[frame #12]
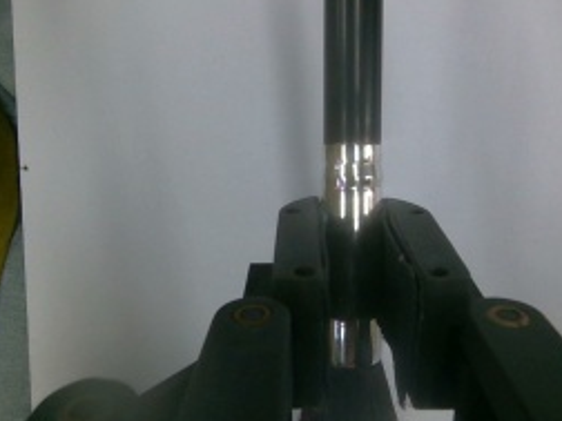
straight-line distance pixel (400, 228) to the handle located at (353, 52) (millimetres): 32
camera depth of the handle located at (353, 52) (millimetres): 82
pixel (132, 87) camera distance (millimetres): 182
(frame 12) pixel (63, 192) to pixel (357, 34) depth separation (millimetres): 100
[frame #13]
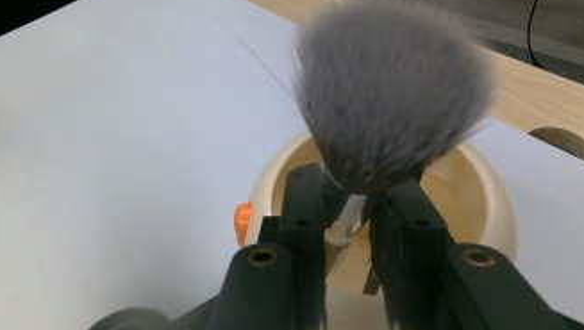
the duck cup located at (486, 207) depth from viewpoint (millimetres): 132
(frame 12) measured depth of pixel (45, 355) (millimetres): 178
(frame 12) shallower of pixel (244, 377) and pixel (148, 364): pixel (244, 377)
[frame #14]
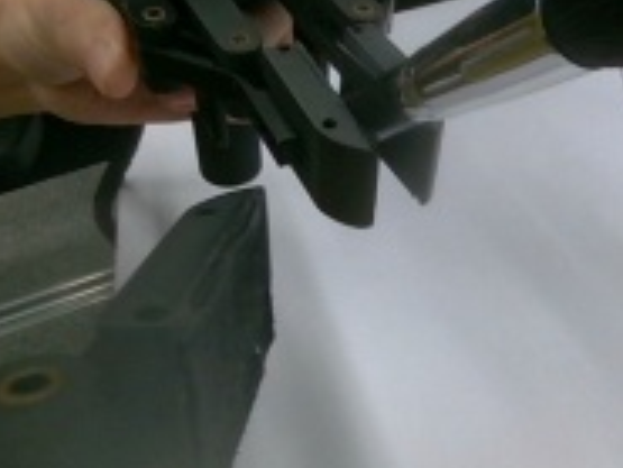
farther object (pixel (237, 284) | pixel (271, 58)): pixel (271, 58)
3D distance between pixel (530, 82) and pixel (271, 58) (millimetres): 77
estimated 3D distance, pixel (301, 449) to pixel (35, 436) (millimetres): 211
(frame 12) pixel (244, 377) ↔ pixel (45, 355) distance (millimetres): 149
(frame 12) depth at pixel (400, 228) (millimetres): 86
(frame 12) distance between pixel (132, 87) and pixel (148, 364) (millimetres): 100
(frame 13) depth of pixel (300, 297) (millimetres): 78
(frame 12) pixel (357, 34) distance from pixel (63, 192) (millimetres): 138
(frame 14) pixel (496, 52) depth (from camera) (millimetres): 95
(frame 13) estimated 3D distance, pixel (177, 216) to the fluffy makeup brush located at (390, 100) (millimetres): 226
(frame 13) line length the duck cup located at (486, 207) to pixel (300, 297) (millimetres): 86
